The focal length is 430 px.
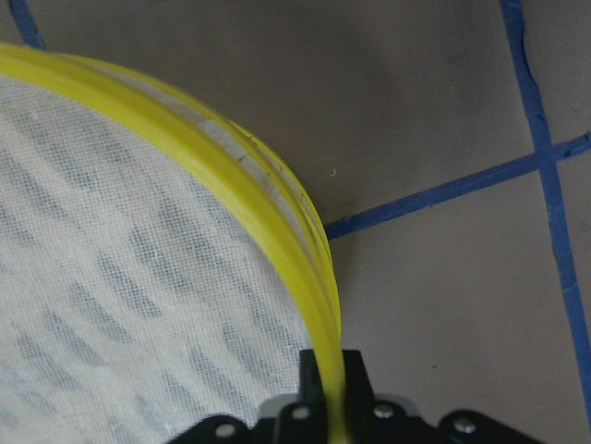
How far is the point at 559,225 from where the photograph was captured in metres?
0.25

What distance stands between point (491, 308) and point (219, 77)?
0.21m

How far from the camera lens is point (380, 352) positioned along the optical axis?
27.5cm

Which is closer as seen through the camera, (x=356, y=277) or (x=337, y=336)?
(x=337, y=336)

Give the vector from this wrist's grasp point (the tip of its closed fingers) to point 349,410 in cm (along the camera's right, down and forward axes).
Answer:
(0.4, 0.0, -2.9)

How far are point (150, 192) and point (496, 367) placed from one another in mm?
245

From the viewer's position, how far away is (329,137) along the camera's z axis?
24.0 cm

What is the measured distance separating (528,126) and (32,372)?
264mm

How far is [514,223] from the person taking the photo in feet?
0.83

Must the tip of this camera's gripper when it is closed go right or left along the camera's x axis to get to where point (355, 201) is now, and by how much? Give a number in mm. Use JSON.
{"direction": "right", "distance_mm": 22}

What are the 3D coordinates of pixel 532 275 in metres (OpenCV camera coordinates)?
(0.142, 0.032, 0.260)

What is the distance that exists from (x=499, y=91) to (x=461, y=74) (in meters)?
0.02

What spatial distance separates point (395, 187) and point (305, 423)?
6.45 inches

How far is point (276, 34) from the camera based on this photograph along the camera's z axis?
0.23 meters

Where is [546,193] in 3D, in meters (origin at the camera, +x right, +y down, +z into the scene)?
(0.143, -0.016, 0.247)

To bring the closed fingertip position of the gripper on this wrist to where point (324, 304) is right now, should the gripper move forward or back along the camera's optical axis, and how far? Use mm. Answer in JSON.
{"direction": "back", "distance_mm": 40}

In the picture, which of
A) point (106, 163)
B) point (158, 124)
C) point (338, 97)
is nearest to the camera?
point (158, 124)

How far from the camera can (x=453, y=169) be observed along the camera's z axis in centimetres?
24.4

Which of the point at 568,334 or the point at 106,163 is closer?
the point at 106,163

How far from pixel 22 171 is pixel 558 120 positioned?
0.839 feet

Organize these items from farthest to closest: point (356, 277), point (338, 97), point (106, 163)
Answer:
point (356, 277) > point (338, 97) > point (106, 163)

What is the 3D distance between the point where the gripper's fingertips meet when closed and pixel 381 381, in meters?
0.14

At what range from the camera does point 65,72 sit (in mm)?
102

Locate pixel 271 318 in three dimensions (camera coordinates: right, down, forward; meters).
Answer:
(-0.009, 0.034, 0.152)

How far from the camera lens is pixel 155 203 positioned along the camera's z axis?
14.3 cm

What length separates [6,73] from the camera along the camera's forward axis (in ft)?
0.34

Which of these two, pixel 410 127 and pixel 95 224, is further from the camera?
pixel 410 127
